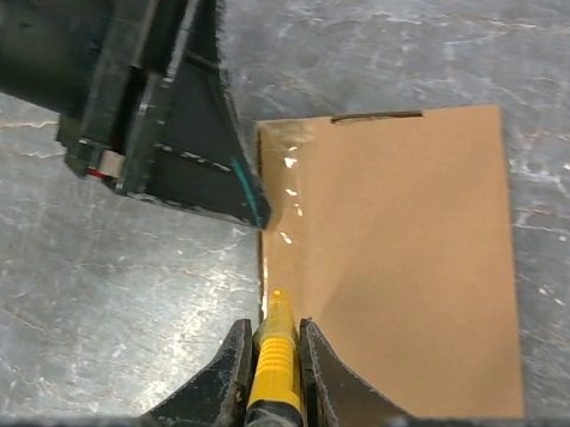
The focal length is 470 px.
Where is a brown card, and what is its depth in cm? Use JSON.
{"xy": [388, 239], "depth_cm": 24.8}
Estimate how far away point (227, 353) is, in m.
0.115
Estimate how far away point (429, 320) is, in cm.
24.2
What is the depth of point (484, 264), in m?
0.242
